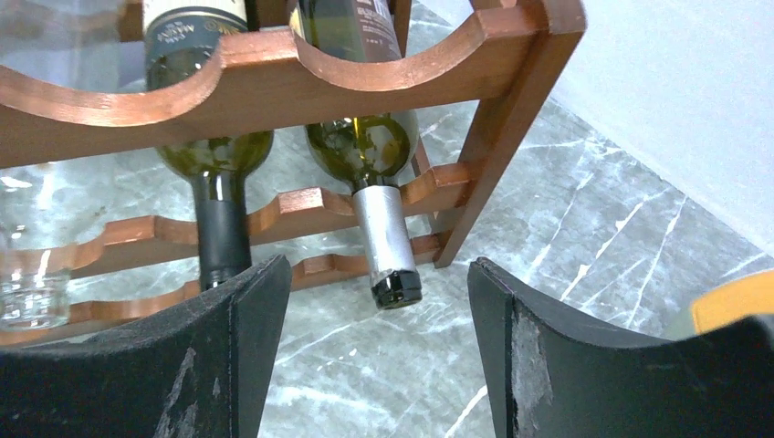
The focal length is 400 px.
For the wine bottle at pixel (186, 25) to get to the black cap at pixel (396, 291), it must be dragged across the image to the right.
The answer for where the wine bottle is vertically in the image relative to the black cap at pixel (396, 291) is up.
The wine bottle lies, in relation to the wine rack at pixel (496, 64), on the left side of it in the image.
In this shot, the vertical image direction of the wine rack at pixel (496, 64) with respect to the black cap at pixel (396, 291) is up.
